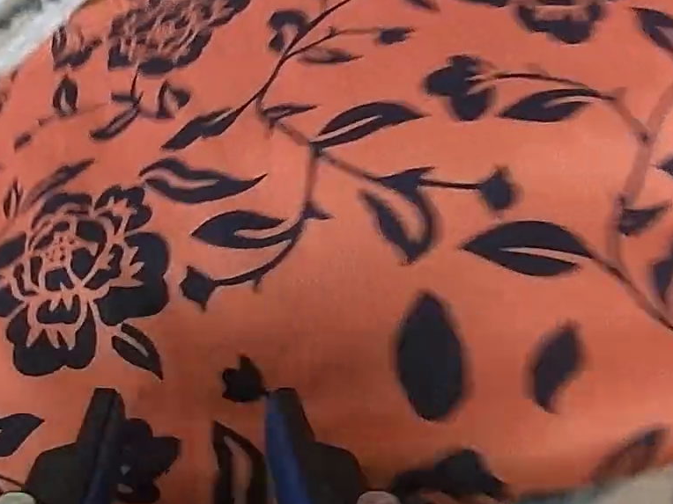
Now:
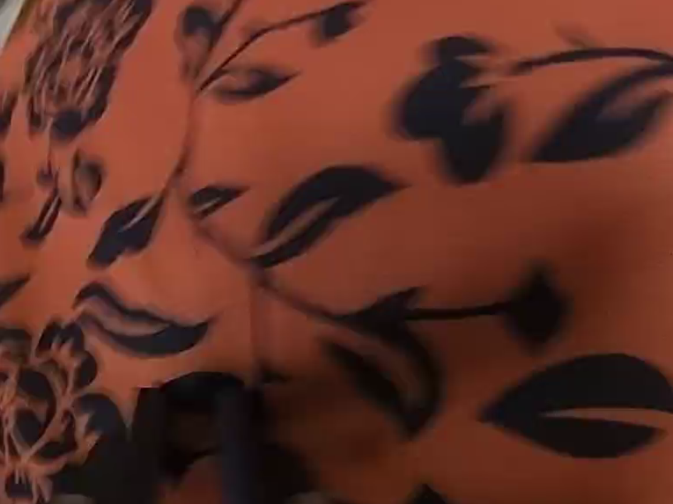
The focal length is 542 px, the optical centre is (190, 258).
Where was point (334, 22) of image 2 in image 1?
[390, 36]
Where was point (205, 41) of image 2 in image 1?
[295, 31]
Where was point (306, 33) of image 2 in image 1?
[371, 38]
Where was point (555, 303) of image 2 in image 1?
[509, 190]
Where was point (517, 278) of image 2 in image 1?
[487, 174]
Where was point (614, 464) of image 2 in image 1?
[547, 281]
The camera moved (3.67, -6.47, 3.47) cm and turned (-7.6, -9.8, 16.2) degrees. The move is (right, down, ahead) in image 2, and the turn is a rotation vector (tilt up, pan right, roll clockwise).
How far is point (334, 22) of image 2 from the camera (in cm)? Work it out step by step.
Match in image 1: (390, 36)
Lens distortion: too large to triangulate
Estimated depth ≈ 10.4 cm
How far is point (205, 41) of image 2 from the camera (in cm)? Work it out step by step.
Match in image 1: (295, 31)
Lens distortion: too large to triangulate
Estimated depth ≈ 13.3 cm
